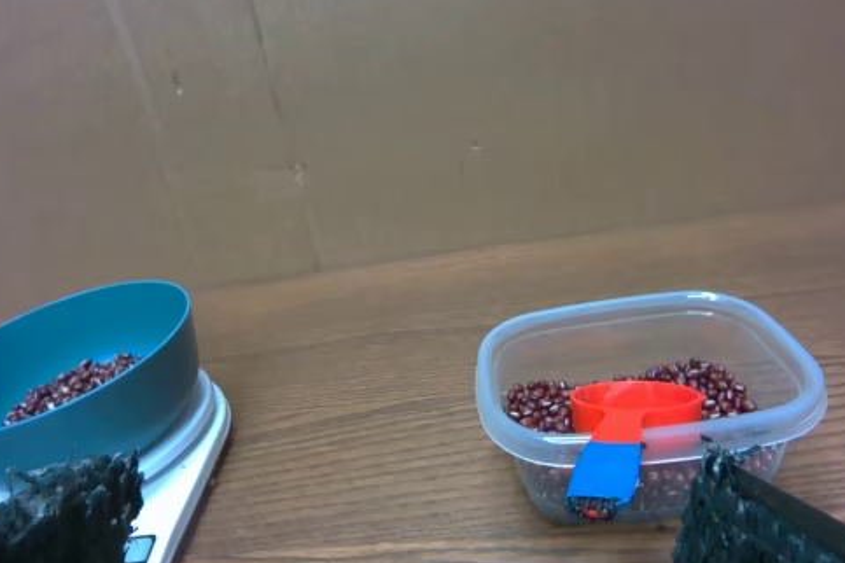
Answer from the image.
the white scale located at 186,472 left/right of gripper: left
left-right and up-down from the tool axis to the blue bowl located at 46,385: left by 272 millimetres, down by 171 millimetres
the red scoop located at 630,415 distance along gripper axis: 134 millimetres
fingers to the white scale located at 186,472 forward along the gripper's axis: 193 millimetres
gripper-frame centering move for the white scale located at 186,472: left by 143 millimetres, down by 183 millimetres
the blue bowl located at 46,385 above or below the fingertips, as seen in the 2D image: above
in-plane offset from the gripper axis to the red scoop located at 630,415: right by 95 millimetres, down by 91 millimetres
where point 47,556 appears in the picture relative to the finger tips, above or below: below
